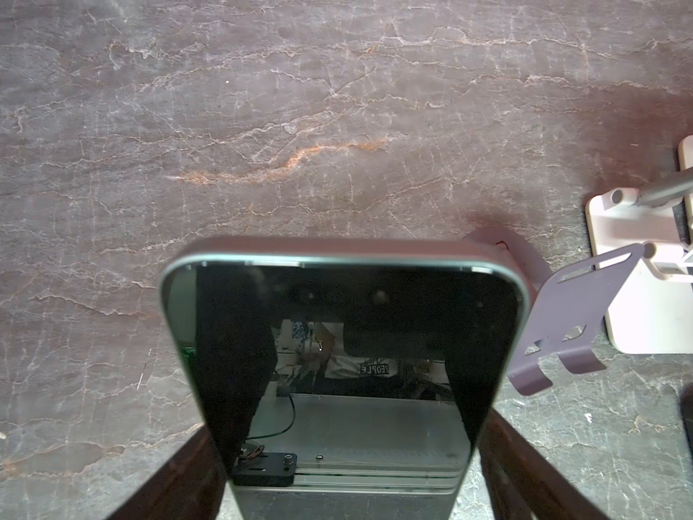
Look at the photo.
far object the spot at pixel column 571, row 328 vs the spot at pixel column 125, row 348:
The spot at pixel column 125, row 348.
camera depth of the spot at pixel column 398, row 114:
24.6 cm.
depth reading for the spot at pixel column 612, row 359:
20.4 cm.
lens-to-spot at pixel column 512, row 137 distance:
24.1 cm.
the spot at pixel column 21, row 124 z distance from camera:
24.4 cm.
